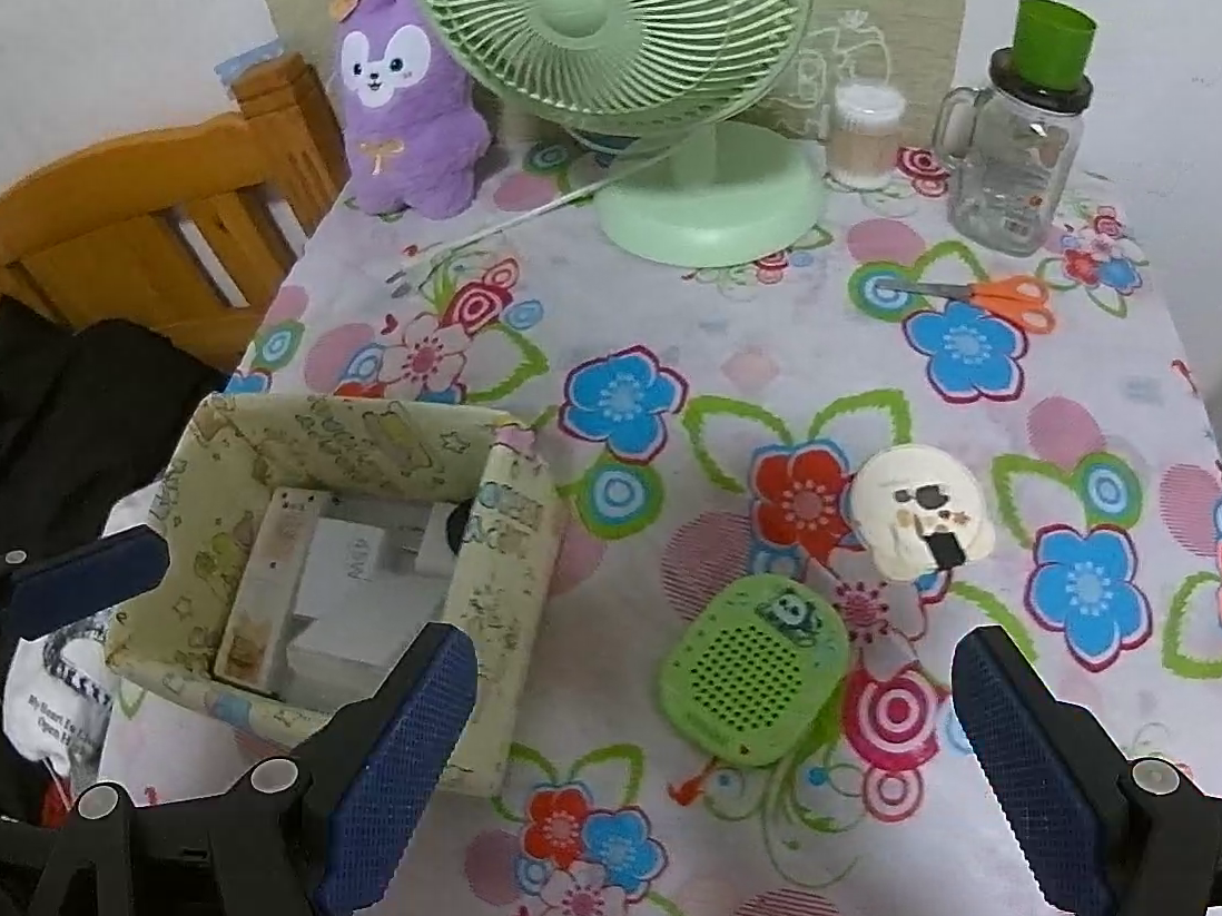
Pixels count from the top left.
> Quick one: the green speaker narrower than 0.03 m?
No.
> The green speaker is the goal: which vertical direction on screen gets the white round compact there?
down
